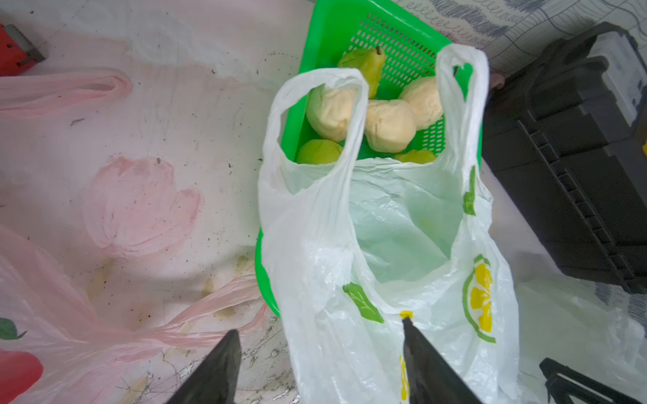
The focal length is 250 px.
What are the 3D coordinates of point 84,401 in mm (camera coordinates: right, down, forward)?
(-212, 166, 218)

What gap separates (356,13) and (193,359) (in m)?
0.434

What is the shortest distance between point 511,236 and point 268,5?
0.579 metres

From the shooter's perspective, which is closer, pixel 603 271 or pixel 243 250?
pixel 243 250

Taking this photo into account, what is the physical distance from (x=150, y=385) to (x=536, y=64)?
70.1cm

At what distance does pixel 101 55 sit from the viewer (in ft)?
0.898

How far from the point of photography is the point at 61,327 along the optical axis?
178 millimetres

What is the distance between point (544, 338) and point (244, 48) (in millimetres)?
596

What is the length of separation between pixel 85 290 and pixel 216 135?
20.2cm

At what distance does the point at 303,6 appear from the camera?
38.2 centimetres

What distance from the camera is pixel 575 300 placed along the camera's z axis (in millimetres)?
396

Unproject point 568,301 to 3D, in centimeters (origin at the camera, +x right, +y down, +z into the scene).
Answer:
(39.4, 15.0, 39.7)

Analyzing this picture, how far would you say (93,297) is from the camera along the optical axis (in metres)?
0.246

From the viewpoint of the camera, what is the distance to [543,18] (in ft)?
1.375

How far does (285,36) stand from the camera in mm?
363

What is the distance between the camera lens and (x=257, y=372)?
29.4cm

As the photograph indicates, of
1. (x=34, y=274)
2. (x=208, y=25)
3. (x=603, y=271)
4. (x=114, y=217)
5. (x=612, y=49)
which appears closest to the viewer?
(x=34, y=274)

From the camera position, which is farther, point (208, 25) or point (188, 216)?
point (208, 25)

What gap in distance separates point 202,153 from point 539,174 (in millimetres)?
529

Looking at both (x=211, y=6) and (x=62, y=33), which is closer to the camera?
(x=62, y=33)

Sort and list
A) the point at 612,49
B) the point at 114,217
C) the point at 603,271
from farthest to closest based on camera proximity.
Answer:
the point at 603,271
the point at 612,49
the point at 114,217

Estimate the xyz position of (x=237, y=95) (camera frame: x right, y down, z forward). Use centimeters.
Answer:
(-11.4, -13.2, 32.5)

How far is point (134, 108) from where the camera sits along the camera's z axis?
28.0 centimetres
